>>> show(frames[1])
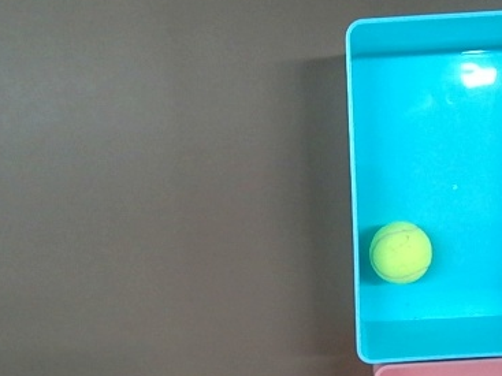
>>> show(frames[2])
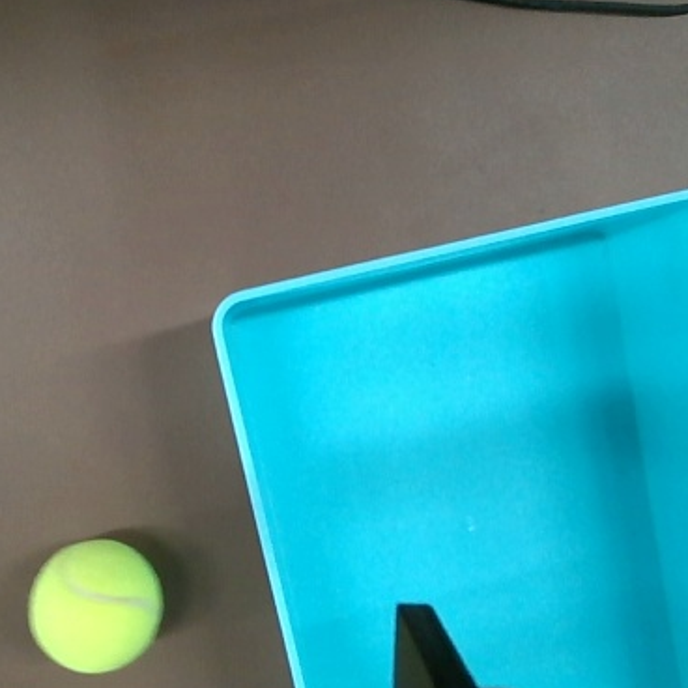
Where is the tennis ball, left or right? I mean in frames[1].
right
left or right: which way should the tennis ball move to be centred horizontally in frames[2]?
right
